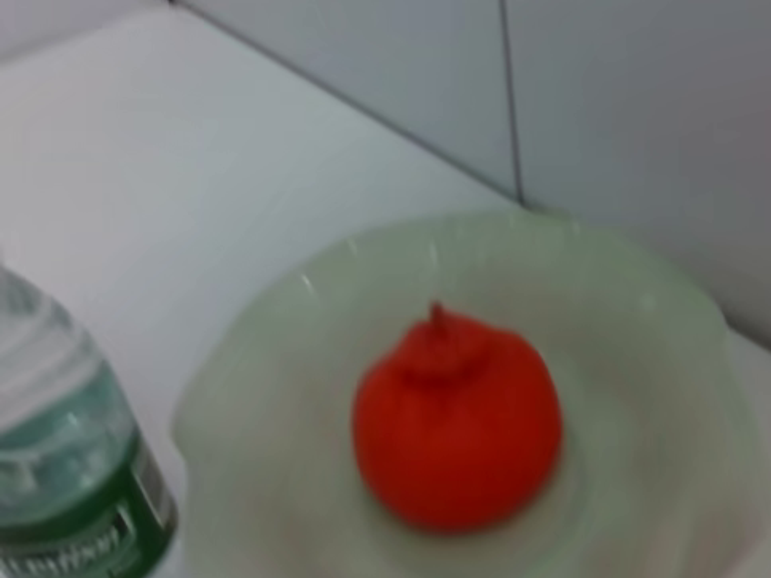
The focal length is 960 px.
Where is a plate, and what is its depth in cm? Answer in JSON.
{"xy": [679, 351], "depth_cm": 40.4}
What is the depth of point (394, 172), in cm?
58.7
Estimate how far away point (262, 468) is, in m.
0.38
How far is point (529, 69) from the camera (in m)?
0.49
